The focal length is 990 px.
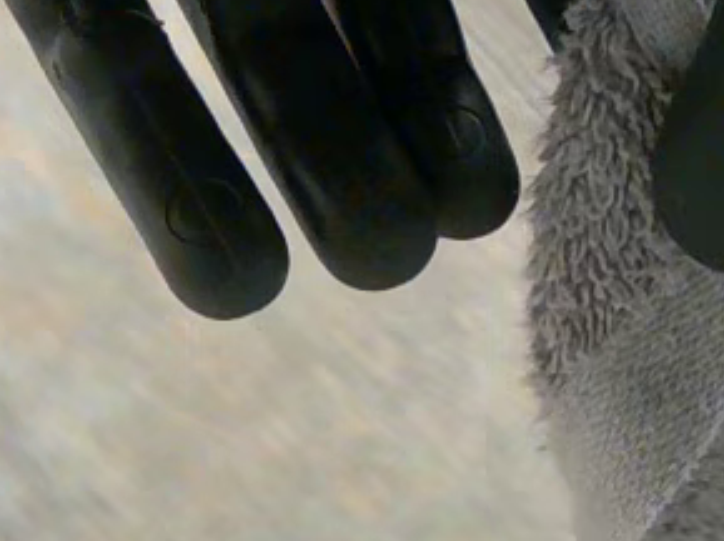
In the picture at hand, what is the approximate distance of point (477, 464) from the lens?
0.757m

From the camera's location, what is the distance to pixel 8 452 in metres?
0.741

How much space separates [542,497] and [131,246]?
0.365m

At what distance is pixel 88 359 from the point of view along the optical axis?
29.23 inches

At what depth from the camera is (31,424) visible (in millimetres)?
741

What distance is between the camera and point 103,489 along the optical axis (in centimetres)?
74.5

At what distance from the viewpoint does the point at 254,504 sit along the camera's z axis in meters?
0.750

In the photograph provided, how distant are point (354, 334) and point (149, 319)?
15.0cm

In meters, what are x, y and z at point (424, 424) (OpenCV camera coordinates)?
(0.049, 0.118, 0.754)

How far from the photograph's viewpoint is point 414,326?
752 mm

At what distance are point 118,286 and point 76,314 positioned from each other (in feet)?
0.118

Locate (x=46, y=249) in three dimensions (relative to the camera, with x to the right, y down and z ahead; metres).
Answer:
(-0.224, -0.015, 0.740)

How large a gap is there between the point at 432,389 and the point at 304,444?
10.5 centimetres

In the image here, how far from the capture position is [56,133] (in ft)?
2.423

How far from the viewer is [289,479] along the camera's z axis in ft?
2.463

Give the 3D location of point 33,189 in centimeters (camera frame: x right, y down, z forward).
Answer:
(-23.2, -5.8, 73.9)
